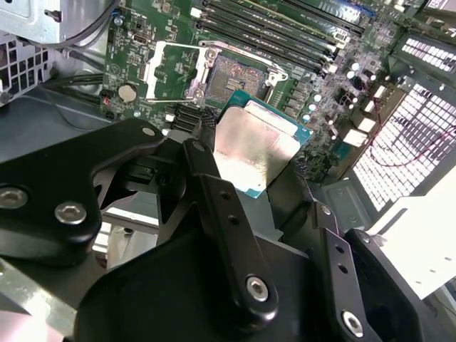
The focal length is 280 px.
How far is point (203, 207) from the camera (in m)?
0.083
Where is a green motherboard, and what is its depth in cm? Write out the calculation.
Position in the image: (311, 57)
Endpoints: (116, 17), (369, 97)
Span in the image = √((369 - 116)² + (97 - 17)²) = 265 px
Actual span ≈ 28.3 cm
Depth = focal length · actual span / span in the image = 280 · 28.3 / 265 = 29.9 cm
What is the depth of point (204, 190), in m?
0.086
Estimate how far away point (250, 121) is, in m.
0.136
